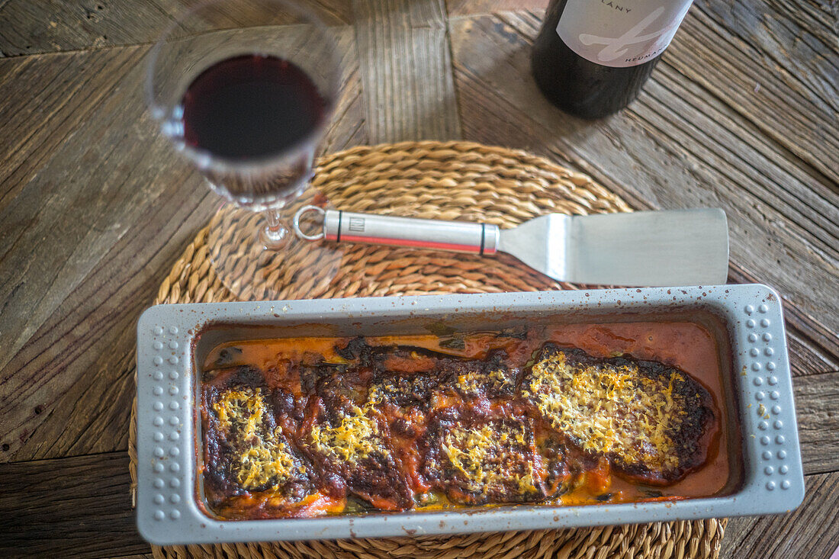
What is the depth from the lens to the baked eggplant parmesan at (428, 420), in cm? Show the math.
Edge pixels: (203, 434), (718, 407)
True size across the view ≈ 24.0 cm
Apparent size = √((718 − 203)² + (434 − 407)²) = 516 px
Focal length ≈ 1230 px
Depth = focal length × true size / apparent size = 1230 × 24.0 / 516 = 57.2 cm
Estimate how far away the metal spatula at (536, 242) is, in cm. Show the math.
Edge pixels: (298, 236), (727, 239)
True size across the view ≈ 21.3 cm
Apparent size = √((727 − 298)² + (239 − 236)²) = 429 px
Depth = focal length × true size / apparent size = 1230 × 21.3 / 429 = 61.1 cm
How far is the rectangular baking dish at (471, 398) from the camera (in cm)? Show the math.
Edge pixels: (135, 423), (795, 398)
True size across the view ≈ 29.9 cm
Apparent size = √((795 − 135)² + (423 − 398)²) = 660 px
Depth = focal length × true size / apparent size = 1230 × 29.9 / 660 = 55.7 cm
